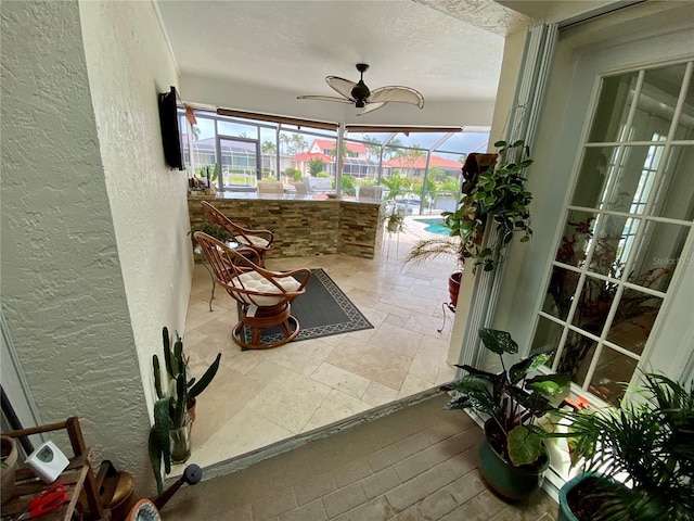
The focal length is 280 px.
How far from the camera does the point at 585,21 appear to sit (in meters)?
1.30

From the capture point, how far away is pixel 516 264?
5.70 feet

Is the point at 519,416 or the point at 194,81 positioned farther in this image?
the point at 194,81

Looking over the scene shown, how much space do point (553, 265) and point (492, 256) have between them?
342 millimetres

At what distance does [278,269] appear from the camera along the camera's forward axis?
3918mm

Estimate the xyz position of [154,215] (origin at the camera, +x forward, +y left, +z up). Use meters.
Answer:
(1.55, 1.06, 0.25)

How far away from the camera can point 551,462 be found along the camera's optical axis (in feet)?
4.93

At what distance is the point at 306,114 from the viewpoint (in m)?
4.86

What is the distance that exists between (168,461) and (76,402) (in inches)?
17.3

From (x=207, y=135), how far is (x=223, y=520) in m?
6.52

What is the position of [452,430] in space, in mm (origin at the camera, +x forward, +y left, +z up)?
(1674, -631, -1013)

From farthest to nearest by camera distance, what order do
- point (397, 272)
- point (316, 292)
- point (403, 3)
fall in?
point (397, 272) → point (316, 292) → point (403, 3)

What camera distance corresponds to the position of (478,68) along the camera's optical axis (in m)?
3.16

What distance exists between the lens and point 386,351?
228cm

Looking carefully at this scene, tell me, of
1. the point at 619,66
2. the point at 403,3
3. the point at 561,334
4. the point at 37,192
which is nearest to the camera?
the point at 37,192

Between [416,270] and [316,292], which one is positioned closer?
[316,292]

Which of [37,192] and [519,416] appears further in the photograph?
[519,416]

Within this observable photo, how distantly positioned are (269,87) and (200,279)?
3145 millimetres

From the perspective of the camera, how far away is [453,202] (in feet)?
32.1

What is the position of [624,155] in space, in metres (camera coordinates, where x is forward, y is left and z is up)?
(1.36, -1.35, 0.51)

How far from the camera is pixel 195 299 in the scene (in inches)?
116

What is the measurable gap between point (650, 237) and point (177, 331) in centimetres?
276

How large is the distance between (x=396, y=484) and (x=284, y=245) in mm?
3512
